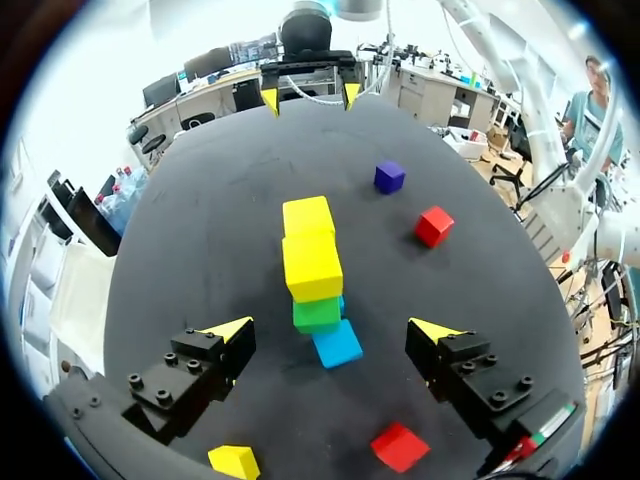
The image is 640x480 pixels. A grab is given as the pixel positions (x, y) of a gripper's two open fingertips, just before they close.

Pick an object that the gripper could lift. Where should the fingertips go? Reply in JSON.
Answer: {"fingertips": [[369, 177], [407, 186]]}

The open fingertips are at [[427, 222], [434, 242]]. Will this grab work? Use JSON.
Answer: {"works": false, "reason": "too_narrow"}

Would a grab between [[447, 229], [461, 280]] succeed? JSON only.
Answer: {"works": false, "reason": "finger_hits_object"}

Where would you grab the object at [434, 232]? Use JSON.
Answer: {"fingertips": [[424, 210], [437, 257]]}

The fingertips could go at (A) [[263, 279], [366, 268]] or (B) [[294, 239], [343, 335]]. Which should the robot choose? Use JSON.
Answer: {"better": "A", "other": "finger_hits_object"}

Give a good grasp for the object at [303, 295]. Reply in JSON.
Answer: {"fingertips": [[276, 296], [355, 276]]}

